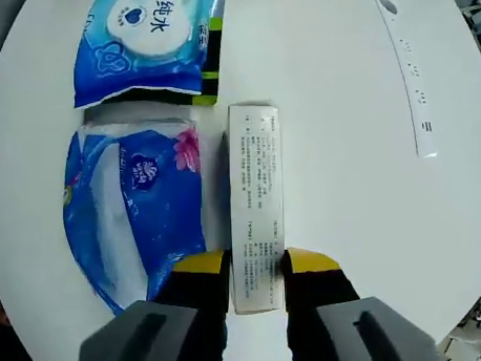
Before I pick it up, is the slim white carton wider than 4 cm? no
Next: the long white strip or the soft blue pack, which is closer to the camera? the soft blue pack
